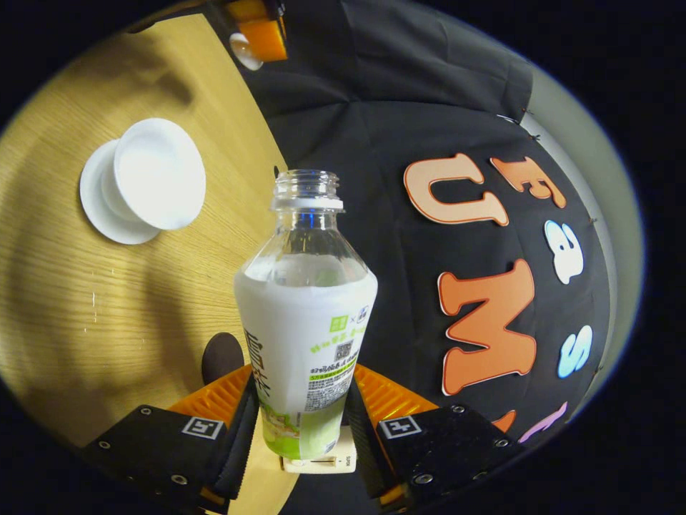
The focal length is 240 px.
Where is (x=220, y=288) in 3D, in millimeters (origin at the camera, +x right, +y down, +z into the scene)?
(-146, 43, 244)

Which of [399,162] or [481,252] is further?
[399,162]

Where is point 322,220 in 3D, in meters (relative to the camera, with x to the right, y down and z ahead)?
(-0.008, -0.017, 0.090)

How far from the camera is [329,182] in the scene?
0.294 feet

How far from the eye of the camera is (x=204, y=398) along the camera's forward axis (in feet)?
0.25

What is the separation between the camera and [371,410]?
85mm

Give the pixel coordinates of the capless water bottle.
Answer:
(305,315)

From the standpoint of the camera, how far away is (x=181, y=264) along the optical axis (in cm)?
17.7

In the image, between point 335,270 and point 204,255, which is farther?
point 204,255

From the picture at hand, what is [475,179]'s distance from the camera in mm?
629

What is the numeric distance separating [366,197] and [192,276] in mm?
551

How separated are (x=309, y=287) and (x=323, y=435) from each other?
0.12 metres

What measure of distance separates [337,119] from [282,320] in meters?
0.91

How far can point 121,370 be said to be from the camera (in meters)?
0.08

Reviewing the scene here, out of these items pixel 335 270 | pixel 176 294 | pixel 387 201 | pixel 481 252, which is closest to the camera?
pixel 335 270

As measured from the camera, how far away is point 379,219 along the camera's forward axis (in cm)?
62.1

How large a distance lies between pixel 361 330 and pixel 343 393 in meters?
0.05

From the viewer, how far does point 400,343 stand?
51.2 centimetres
